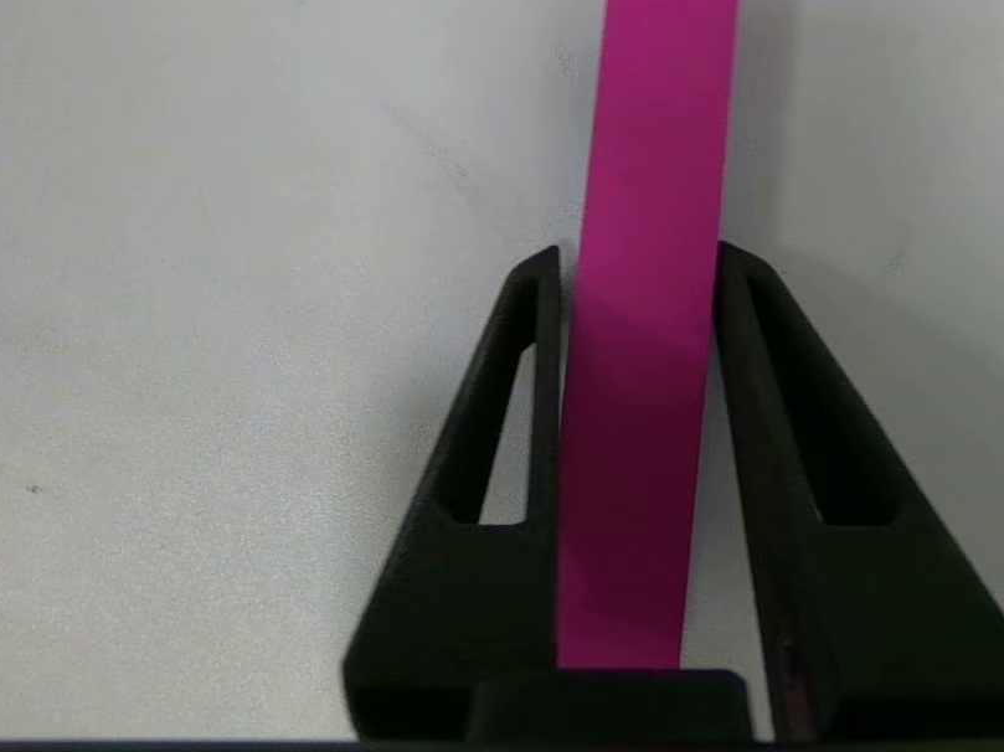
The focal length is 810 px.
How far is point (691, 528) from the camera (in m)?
0.109
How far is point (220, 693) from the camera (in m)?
0.122
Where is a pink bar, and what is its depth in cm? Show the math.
Position in the image: (659, 139)
Edge pixels: (577, 274), (712, 285)
Size in the image = √((712 − 577)² + (285 − 274)²) = 135 px
Physical size ≈ 1.8 cm
Depth = focal length × physical size ÷ size in the image = 810 × 1.8 ÷ 135 = 10.8 cm
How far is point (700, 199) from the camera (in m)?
0.111
